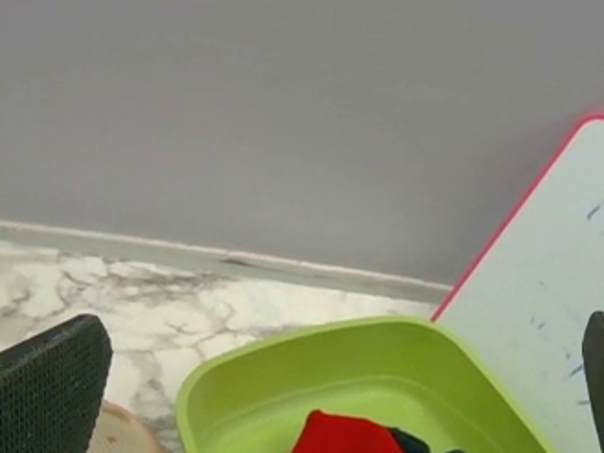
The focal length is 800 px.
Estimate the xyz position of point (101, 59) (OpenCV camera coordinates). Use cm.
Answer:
(-17.5, -14.8, 72.5)

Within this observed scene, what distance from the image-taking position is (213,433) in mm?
655

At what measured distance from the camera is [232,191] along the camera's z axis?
0.817 meters

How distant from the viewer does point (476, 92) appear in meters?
0.743

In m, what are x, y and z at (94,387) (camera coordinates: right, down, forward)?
(-0.037, 0.029, 0.146)

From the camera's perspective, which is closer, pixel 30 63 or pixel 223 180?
pixel 30 63

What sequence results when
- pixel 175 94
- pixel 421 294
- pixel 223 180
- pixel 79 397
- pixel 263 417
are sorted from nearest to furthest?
pixel 79 397 < pixel 263 417 < pixel 175 94 < pixel 223 180 < pixel 421 294

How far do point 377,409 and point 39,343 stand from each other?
2.049 ft

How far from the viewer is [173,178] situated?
0.806m

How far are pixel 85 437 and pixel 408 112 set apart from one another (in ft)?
2.132

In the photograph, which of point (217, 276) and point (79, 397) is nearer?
point (79, 397)

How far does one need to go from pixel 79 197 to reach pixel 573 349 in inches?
19.77

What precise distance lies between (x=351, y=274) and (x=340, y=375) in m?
0.175

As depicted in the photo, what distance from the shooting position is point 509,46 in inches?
28.01

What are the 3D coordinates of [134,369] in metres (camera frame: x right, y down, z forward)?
(-0.145, 0.126, 0.717)

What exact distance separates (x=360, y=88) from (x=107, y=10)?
23.0cm

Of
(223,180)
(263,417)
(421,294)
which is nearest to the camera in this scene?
(263,417)

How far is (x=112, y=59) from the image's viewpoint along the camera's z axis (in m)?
0.725

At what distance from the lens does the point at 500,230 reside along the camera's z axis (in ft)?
2.535

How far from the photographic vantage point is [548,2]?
2.248ft

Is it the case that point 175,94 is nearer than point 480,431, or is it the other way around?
point 480,431

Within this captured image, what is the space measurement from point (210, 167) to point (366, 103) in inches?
6.60

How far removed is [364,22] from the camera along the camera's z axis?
69.9 cm
